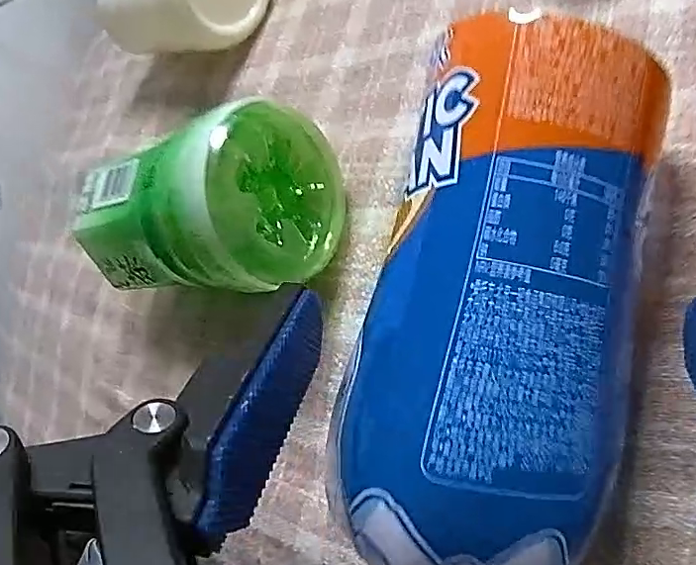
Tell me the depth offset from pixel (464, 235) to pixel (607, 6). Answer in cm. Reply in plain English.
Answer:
5.9 cm more distance.
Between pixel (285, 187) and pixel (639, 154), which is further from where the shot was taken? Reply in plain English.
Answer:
Pixel (285, 187) is further away.
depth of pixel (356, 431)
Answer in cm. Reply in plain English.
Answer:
Its depth is about 12.2 cm.
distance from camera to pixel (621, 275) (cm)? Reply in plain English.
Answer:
The depth is 11.7 cm.
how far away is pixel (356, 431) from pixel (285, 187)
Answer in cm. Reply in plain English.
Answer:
About 10.7 cm, straight-line.
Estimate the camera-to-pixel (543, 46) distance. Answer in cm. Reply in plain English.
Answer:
That's 11.7 cm.
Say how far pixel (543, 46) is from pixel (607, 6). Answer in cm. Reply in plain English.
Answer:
I'd say 8.8 cm.
